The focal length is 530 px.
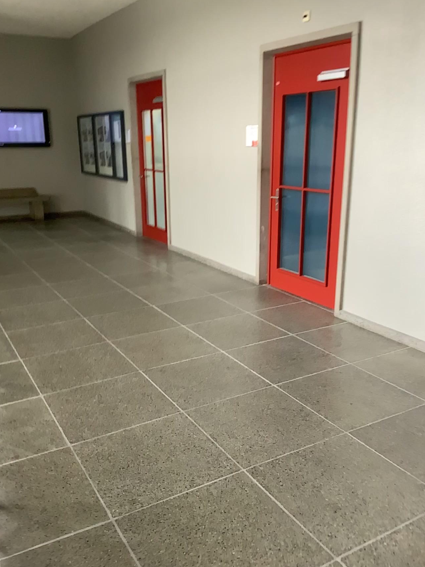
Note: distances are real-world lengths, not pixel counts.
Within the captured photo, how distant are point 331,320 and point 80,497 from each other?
9.49 feet

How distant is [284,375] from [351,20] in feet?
9.45

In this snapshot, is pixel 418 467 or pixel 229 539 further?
pixel 418 467

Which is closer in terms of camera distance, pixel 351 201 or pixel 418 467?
pixel 418 467

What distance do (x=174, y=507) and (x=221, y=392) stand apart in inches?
44.5

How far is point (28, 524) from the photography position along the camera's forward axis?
227cm

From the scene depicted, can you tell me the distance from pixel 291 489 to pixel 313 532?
283 mm

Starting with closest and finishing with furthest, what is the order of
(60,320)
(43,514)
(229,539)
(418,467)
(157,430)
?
(229,539) → (43,514) → (418,467) → (157,430) → (60,320)

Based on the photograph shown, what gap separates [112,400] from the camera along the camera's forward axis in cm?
336

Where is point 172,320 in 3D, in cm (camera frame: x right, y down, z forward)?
(-36, 34, 473)

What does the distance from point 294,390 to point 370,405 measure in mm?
493

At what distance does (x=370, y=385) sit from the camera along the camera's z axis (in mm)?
3521

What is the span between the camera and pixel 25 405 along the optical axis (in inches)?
130

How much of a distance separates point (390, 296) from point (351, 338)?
470 mm

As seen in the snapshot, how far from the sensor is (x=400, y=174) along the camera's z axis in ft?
13.3

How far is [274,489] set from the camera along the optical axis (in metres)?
2.49

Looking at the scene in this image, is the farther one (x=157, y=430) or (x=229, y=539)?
(x=157, y=430)

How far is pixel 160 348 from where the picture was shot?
415 centimetres

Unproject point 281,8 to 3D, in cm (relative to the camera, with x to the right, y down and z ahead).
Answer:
(62, -249, 479)

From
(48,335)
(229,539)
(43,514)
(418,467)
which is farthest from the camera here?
(48,335)

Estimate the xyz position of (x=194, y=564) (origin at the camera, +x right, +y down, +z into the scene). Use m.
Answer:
(-0.07, 1.10, 2.07)

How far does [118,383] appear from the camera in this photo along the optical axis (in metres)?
3.59

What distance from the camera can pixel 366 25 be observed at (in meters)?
4.15
